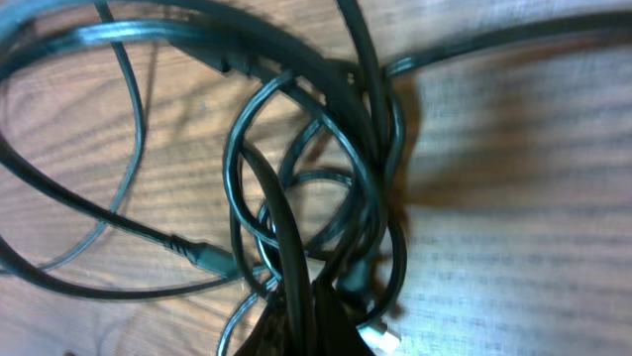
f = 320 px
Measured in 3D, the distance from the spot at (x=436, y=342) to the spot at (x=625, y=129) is 92 mm.
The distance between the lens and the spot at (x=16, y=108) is 207 mm.
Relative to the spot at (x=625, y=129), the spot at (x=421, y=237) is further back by 30 mm.
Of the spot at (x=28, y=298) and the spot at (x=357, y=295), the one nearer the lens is the spot at (x=357, y=295).
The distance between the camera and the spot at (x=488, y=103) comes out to 96 mm.
